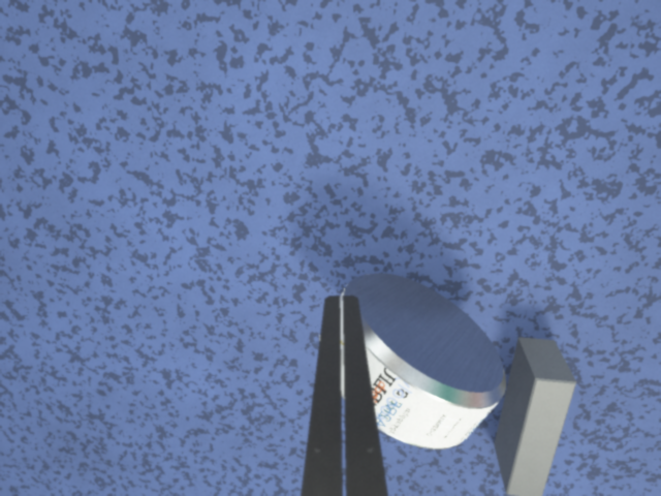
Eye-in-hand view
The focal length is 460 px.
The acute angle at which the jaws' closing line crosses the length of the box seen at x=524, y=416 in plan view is 88 degrees.
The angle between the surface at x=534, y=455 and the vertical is 90 degrees.
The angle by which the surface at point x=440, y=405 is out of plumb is 81 degrees.
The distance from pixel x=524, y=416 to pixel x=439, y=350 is 8.0 centimetres.
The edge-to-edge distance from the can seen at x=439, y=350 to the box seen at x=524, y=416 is 2.0 centimetres.
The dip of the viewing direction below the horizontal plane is 65 degrees.
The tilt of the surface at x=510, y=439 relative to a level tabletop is 90 degrees.
